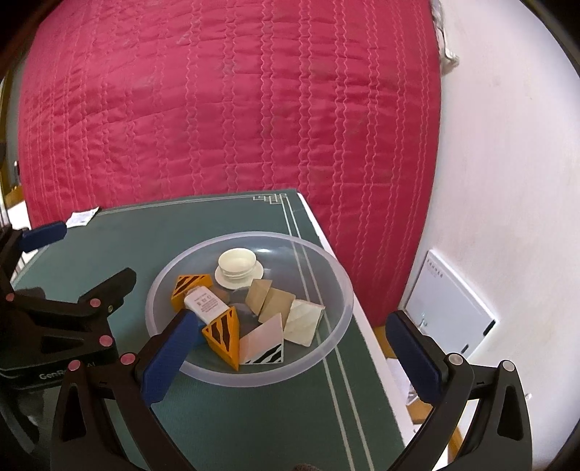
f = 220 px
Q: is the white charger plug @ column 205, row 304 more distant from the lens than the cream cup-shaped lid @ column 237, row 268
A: No
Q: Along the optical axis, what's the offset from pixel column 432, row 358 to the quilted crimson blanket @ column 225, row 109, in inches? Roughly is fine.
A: 16
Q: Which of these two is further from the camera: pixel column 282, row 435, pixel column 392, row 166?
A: pixel column 392, row 166
